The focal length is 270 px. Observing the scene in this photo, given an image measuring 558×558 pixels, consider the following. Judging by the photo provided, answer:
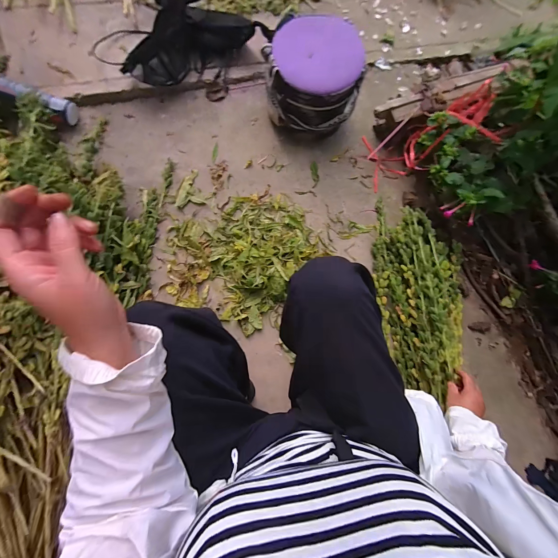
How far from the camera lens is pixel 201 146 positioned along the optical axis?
828mm

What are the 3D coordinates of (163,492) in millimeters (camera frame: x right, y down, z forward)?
(-118, 217, 277)

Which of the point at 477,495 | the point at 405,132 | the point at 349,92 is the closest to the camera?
the point at 477,495

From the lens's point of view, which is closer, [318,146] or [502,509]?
[502,509]

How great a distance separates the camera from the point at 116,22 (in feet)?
2.79

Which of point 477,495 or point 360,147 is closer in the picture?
point 477,495

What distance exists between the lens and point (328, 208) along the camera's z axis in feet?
2.69

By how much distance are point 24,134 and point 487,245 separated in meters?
1.28

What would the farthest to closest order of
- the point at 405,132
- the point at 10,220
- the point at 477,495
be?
the point at 405,132, the point at 477,495, the point at 10,220

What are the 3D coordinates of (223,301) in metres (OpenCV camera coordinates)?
(-0.156, 0.062, 0.762)

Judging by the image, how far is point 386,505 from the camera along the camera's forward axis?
0.23 metres

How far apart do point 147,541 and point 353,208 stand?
0.81 m

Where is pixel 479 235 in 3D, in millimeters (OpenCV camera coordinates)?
(583, -126, 795)

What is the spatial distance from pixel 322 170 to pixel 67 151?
730 millimetres

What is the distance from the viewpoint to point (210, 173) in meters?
0.81

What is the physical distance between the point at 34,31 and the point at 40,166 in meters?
0.52

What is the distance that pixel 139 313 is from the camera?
31.9 cm

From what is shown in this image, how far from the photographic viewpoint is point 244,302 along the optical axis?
74.9cm

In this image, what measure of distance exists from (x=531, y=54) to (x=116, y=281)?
4.247 ft

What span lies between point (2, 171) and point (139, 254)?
32.3 cm

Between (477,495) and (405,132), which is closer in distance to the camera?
(477,495)

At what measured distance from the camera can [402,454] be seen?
37.3cm

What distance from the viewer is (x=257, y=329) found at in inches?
29.41
